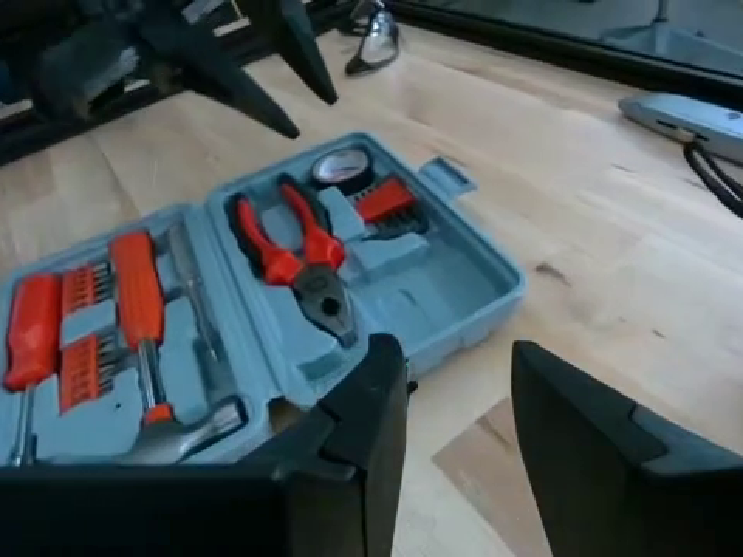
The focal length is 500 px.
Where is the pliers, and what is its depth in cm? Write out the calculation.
Pixel: (310, 276)
Endpoints: (268, 282), (340, 246)
Size in pixels = sqrt((340 - 268)**2 + (282 - 246)**2) = 80 px
Actual size ~ 4.3 cm
Depth = focal length * actual size / size in pixels = 500 * 4.3 / 80 = 26.9 cm
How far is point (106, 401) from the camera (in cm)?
23.0
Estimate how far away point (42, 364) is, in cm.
25.2
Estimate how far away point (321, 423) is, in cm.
6.7
